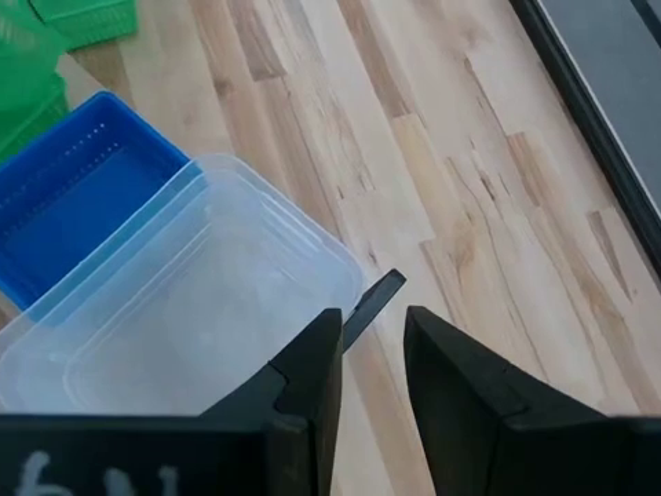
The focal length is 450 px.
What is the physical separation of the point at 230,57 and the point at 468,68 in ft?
0.95

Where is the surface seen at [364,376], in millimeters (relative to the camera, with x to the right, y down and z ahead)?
(32, 122, 422)

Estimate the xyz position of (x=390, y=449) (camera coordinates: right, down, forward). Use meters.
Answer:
(0.055, 0.184, 0.405)

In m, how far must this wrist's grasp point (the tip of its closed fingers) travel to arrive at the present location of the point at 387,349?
0.34

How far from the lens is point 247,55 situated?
0.52m

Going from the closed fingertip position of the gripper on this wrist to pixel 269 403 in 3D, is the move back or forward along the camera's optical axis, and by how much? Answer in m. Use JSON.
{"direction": "back", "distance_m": 0.048}

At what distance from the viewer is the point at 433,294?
0.46 m

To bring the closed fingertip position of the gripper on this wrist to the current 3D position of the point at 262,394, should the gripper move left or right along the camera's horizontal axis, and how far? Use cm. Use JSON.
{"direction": "left", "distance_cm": 2.0}

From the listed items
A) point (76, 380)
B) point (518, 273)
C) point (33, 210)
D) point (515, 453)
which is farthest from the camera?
point (518, 273)

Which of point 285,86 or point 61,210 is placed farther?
point 285,86

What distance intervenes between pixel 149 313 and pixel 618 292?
0.47m

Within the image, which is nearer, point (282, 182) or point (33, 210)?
point (33, 210)

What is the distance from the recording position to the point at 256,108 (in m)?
0.50

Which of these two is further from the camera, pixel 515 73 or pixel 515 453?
pixel 515 73

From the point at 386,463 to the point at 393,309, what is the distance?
0.14 metres

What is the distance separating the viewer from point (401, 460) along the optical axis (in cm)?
40.3

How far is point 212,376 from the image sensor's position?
365 mm

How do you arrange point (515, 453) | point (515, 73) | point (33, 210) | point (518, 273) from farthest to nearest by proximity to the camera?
1. point (515, 73)
2. point (518, 273)
3. point (33, 210)
4. point (515, 453)

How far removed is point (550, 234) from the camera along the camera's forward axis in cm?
49.3

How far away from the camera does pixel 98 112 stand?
1.168 feet

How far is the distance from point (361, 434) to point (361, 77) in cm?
39.2

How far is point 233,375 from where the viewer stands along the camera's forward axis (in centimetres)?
36.9

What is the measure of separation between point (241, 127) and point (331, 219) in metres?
0.14

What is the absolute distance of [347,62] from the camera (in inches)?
21.04

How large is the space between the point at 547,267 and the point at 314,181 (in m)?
0.27

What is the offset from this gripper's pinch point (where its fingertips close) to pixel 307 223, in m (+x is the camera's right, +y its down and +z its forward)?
(-0.025, -0.035, 0.181)

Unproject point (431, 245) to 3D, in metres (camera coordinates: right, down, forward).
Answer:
(0.107, -0.002, 0.473)
